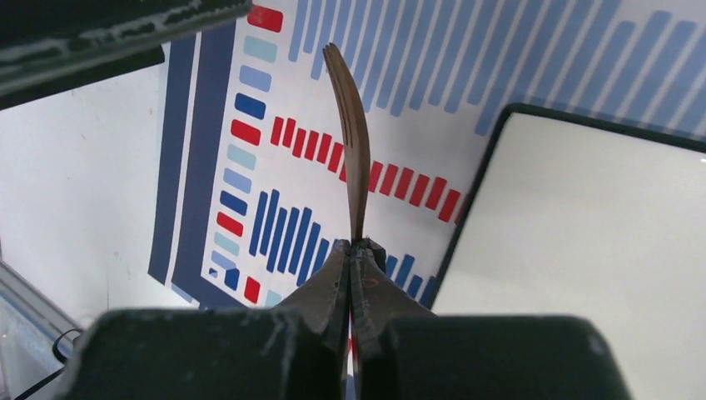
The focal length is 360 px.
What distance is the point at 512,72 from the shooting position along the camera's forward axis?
0.480 ft

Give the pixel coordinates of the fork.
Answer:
(350, 133)

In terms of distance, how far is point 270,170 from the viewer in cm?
21.8

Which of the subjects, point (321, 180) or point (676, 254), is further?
point (321, 180)

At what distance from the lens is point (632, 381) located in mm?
147

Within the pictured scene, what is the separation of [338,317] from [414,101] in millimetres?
123

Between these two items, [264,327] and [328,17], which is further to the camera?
[328,17]

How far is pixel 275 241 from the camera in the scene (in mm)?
229

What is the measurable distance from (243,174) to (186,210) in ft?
0.216

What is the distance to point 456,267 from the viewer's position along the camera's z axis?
17.1 centimetres

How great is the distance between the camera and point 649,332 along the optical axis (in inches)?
5.51

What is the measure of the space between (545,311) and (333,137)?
0.434ft

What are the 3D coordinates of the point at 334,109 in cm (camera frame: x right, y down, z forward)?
(-0.7, -4.7, 18.9)

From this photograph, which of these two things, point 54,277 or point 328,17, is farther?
point 54,277

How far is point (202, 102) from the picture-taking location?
0.759 ft

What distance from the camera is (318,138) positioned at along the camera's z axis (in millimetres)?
197

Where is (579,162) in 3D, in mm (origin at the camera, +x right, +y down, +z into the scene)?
(89, -14, 135)
